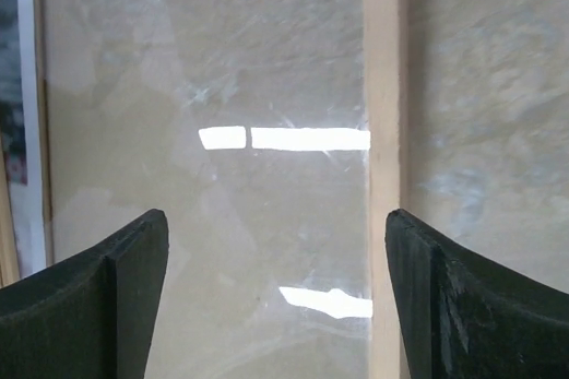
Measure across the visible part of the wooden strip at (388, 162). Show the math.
Real size: about 1.9 cm
Edge pixels: (369, 162), (407, 162)
Size in pixels = 407 - 369 = 38 px
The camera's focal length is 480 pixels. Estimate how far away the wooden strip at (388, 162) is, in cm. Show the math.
Depth = focal length * real size / size in pixels = 480 * 1.9 / 38 = 24.0 cm
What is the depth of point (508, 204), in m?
0.219
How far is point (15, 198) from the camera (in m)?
0.377
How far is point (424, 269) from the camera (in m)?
0.110
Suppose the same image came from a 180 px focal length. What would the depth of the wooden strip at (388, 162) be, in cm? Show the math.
Depth = focal length * real size / size in pixels = 180 * 1.9 / 38 = 9.0 cm
